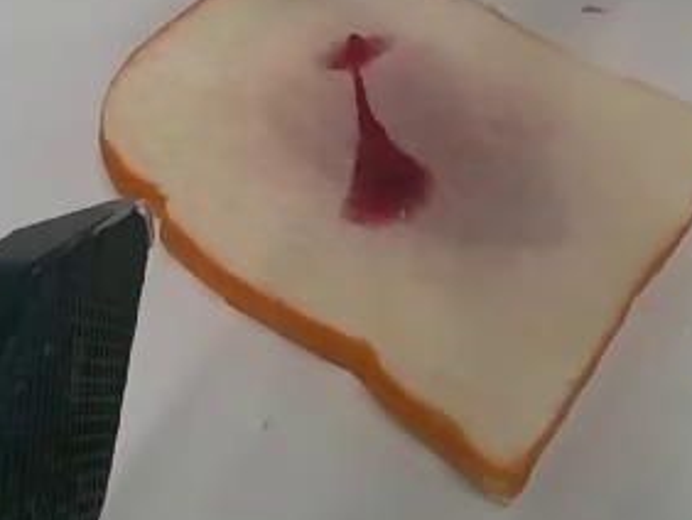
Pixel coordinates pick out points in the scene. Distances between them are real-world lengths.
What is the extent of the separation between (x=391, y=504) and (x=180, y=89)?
0.358 ft

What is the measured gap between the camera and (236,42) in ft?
0.795

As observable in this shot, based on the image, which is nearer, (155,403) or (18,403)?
(18,403)

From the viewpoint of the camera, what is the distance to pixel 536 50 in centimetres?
24.2

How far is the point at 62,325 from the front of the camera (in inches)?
3.14

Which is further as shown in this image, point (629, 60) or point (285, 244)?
point (629, 60)

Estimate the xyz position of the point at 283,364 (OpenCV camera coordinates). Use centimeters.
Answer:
(-1.3, 2.1, 20.4)

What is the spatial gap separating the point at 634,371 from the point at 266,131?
0.098 meters

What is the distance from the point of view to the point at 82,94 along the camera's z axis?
0.813ft

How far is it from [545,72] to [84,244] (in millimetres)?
173

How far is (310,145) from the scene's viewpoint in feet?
0.733

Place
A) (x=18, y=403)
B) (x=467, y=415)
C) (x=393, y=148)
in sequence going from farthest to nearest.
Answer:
(x=393, y=148) > (x=467, y=415) > (x=18, y=403)

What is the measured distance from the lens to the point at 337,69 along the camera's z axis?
237 mm

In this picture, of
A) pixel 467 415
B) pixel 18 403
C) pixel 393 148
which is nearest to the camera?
pixel 18 403

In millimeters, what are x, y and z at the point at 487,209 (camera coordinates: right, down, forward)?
(31, -11, 214)

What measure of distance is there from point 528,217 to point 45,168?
0.115m

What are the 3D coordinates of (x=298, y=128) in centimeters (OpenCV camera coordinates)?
(-1.1, -3.1, 22.6)

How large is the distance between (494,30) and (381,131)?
0.152 ft

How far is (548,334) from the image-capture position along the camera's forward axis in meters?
0.197

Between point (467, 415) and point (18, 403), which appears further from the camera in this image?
point (467, 415)

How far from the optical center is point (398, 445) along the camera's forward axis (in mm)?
194

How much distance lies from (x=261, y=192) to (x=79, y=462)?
0.448ft

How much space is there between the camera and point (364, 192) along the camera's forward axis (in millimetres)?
216
